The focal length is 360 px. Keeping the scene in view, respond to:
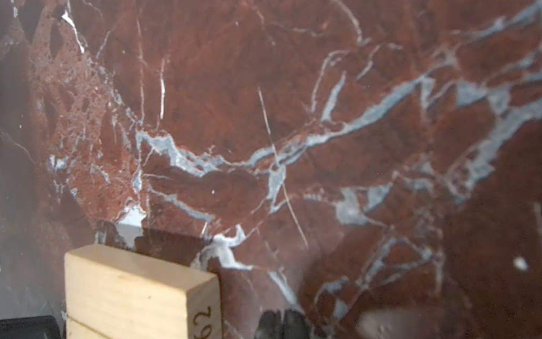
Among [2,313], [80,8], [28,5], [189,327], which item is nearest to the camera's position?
[189,327]

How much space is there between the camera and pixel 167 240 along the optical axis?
13.7 cm

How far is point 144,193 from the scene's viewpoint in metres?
0.14

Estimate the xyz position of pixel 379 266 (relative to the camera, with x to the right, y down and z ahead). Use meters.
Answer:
(0.026, 0.021, 0.089)

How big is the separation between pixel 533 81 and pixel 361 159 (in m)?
0.04

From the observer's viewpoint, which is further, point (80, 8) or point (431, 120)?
point (80, 8)

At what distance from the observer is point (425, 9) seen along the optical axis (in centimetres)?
7.5

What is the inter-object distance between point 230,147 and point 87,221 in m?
0.10

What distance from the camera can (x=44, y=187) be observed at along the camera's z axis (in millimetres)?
195

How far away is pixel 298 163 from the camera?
0.327 feet

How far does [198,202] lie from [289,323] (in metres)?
0.05

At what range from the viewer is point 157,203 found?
138mm

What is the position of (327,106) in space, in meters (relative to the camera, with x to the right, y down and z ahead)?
(0.015, -0.016, 0.092)

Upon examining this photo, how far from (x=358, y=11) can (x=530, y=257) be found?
2.40 inches

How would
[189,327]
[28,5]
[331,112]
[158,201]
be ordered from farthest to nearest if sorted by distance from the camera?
[28,5] > [158,201] > [189,327] > [331,112]

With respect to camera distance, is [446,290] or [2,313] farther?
[2,313]

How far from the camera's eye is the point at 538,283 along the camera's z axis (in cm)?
7.1

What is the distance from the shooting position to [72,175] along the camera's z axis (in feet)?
0.57

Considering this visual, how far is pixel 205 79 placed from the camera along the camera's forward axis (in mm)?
117

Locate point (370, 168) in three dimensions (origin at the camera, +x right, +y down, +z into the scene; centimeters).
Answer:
(2.4, 0.0, 8.7)

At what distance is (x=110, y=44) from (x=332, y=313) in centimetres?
12.9

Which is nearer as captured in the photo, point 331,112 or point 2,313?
point 331,112
